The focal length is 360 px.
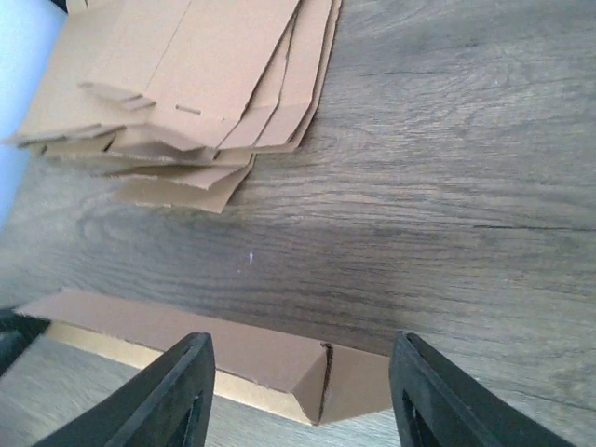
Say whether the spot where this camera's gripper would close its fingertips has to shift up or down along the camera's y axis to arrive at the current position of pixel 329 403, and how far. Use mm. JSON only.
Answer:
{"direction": "down", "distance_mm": 35}

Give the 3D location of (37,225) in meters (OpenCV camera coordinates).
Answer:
(-0.384, 0.003, 0.535)

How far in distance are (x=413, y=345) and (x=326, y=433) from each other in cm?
21.4

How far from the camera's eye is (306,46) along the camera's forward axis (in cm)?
37.2

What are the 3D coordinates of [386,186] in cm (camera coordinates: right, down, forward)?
(7.3, -3.0, 29.6)

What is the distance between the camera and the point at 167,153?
0.407 meters

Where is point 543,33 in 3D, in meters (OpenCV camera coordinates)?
(0.188, -0.144, 0.273)

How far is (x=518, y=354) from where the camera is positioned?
0.728 feet

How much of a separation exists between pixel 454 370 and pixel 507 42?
0.305 metres

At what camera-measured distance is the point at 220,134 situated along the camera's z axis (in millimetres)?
381

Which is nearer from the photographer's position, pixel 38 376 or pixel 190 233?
pixel 190 233

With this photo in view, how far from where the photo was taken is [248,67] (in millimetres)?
396

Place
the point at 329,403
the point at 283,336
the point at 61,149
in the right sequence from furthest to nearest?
the point at 61,149
the point at 283,336
the point at 329,403

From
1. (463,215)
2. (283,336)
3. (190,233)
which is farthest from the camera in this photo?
(190,233)

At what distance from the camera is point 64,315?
0.214 m

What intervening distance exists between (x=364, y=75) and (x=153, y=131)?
251 millimetres

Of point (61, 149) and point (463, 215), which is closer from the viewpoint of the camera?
point (463, 215)

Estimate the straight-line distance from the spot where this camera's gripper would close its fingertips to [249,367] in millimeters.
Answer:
55

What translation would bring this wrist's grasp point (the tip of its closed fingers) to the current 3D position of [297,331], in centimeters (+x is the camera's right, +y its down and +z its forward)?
(-0.1, 5.3, 19.9)

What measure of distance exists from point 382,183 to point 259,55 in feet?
0.686

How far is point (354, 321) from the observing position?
276 mm

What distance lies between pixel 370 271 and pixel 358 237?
2.9cm

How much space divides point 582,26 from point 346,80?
18.1 centimetres

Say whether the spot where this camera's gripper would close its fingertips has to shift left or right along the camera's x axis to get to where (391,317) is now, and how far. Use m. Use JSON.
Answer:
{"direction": "right", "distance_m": 0.068}

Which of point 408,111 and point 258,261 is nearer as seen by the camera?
point 408,111

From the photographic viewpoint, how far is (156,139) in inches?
15.82

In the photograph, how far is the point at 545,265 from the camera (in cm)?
22.9
